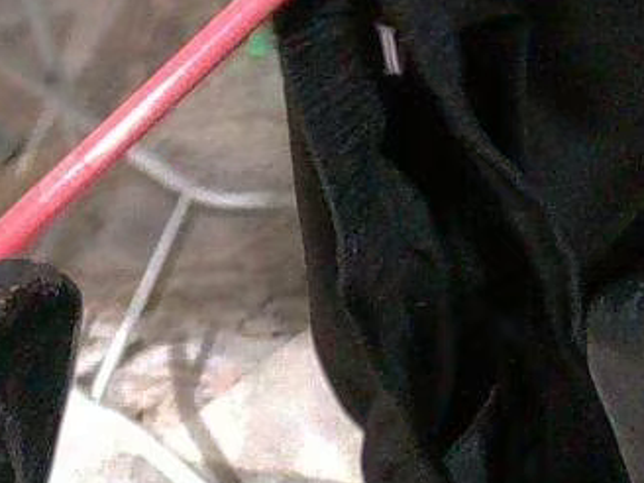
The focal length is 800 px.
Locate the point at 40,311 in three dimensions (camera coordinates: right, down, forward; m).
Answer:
(-0.030, 0.008, 0.083)

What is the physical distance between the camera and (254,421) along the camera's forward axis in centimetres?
100.0

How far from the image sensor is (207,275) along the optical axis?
1.174 metres

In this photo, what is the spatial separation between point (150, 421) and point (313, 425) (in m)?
0.236

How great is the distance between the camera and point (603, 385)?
0.098 metres

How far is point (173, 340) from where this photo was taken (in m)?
1.121

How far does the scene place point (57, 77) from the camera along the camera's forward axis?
39.62 inches

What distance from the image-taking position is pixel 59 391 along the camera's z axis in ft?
0.295

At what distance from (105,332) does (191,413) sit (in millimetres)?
219

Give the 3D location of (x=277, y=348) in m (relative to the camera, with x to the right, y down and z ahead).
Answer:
(-0.059, 0.144, 1.055)

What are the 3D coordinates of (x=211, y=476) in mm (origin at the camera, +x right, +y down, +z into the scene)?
(-138, 293, 972)

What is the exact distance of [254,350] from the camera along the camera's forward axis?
1065 mm

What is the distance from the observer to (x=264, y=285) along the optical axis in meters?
1.125

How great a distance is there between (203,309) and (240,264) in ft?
0.285

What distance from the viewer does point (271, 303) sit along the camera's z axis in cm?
110.3
